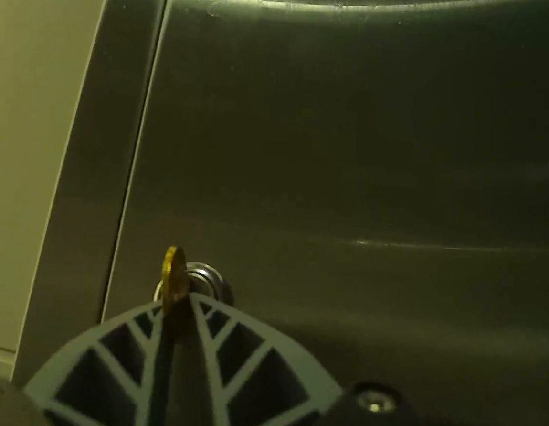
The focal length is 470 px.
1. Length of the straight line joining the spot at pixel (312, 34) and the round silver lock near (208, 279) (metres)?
Around 0.086 m.
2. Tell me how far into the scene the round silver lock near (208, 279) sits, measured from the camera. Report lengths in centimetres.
Around 13.3 cm.
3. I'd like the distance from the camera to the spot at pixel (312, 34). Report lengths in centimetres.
Around 15.3 cm.
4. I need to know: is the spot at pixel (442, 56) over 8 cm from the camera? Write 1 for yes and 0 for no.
1
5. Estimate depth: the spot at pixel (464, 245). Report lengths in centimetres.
Around 13.1 cm.
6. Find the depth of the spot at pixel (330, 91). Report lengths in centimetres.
Around 14.6 cm.
